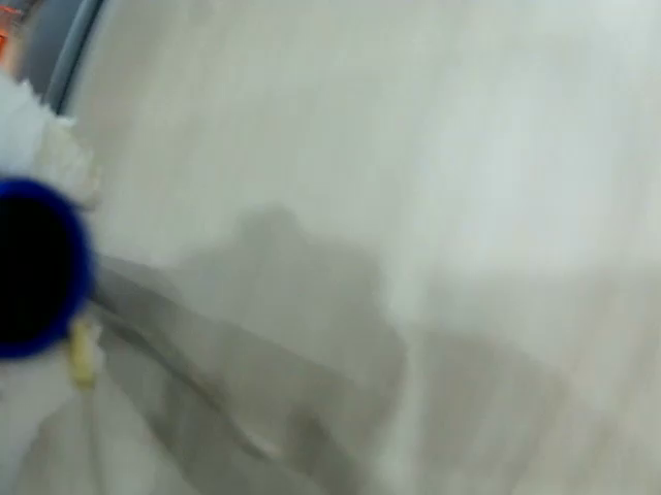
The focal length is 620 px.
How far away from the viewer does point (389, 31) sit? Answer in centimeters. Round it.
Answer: Approximately 8cm.
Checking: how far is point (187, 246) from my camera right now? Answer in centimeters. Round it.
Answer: Approximately 10cm.
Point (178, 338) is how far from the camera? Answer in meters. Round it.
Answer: Approximately 0.10m.
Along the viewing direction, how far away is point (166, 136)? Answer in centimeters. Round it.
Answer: Approximately 11cm.
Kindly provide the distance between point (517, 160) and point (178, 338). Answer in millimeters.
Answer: Approximately 63mm.
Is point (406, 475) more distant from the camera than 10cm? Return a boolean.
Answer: False
